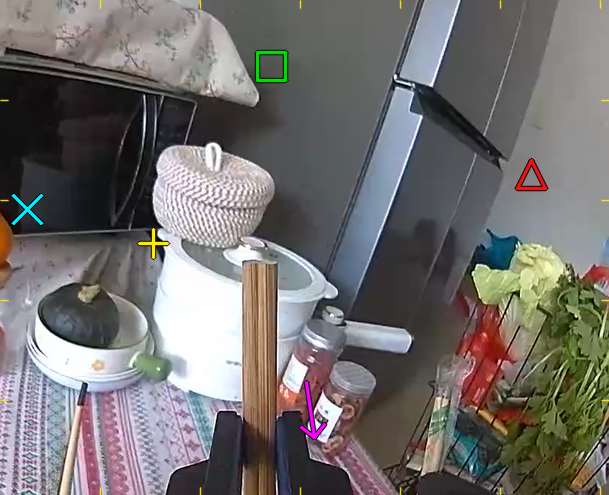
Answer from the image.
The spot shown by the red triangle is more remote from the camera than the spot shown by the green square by 2.001 m.
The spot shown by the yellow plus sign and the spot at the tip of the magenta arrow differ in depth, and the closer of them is the spot at the tip of the magenta arrow.
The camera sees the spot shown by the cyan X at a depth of 0.622 m.
